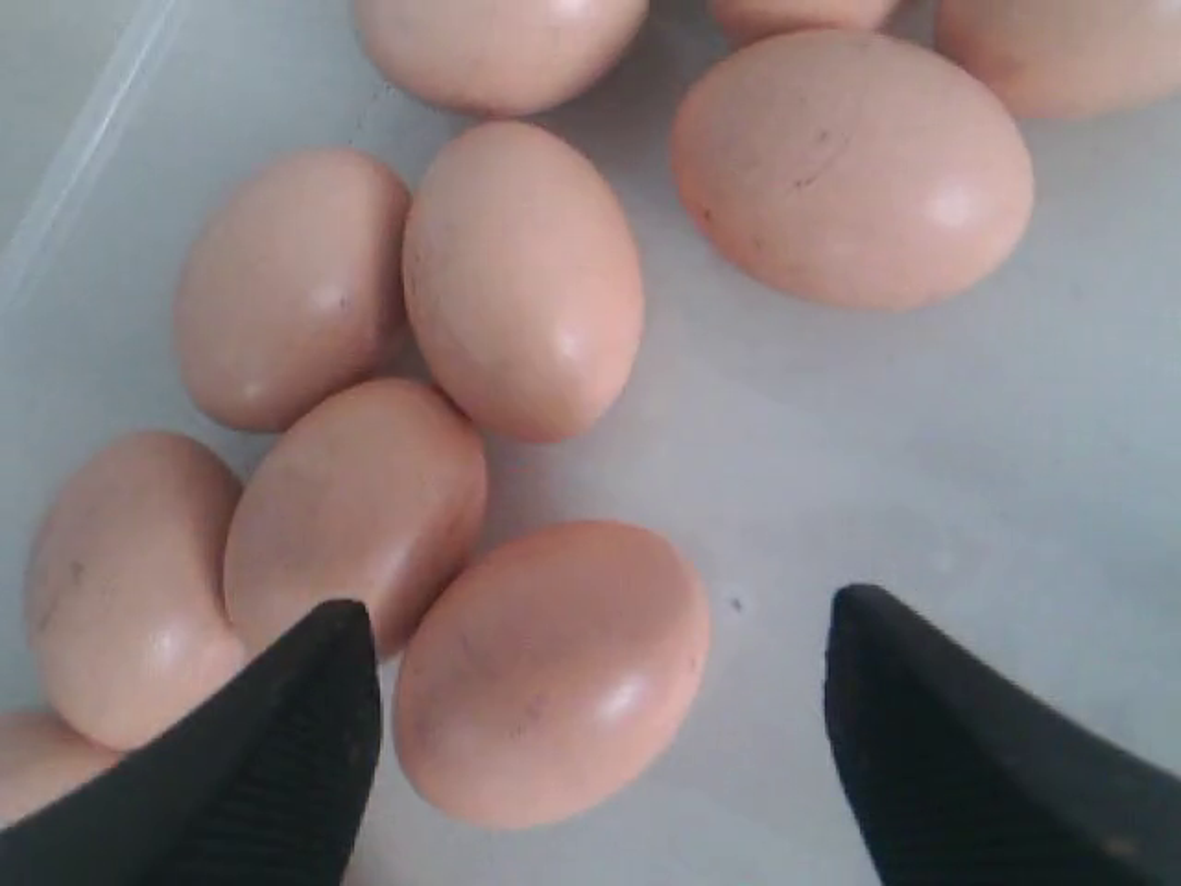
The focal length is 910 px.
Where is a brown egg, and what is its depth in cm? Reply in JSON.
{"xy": [550, 674], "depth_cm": 13.6}
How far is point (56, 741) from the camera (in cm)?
17.2
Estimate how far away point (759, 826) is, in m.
0.17
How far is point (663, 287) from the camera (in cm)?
18.8
